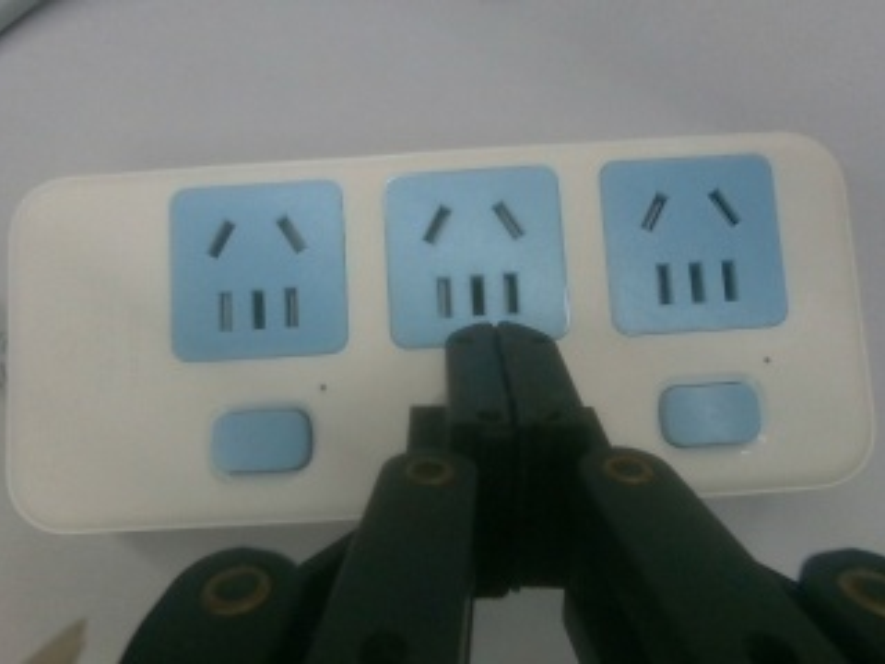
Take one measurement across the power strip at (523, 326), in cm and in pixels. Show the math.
Actual span ≈ 16.4 cm
Endpoints: (9, 361), (859, 304)
Apparent span = √((859 - 9)² + (361 - 304)²) = 852 px
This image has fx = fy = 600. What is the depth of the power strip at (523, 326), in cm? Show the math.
Distance from the camera = focal length × actual span / apparent span = 600 × 16.4 / 852 = 11.5 cm
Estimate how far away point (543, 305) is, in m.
0.114
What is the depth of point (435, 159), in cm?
11.8
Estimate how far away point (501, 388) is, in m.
0.081
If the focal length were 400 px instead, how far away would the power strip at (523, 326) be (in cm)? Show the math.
Distance from the camera = focal length × actual span / apparent span = 400 × 16.4 / 852 = 7.7 cm
